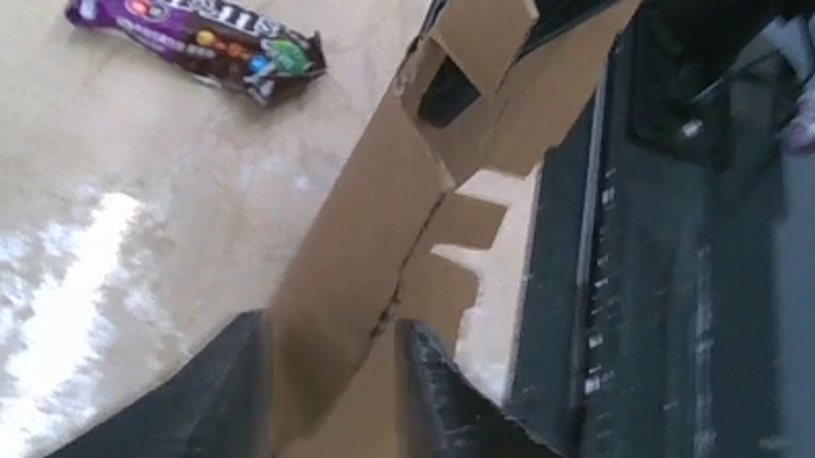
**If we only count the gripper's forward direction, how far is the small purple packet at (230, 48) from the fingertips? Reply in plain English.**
0.235 m ahead.

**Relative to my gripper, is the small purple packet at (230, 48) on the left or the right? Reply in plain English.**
Confirmed: left.

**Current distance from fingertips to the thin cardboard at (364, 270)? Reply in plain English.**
It measures 0.026 m.

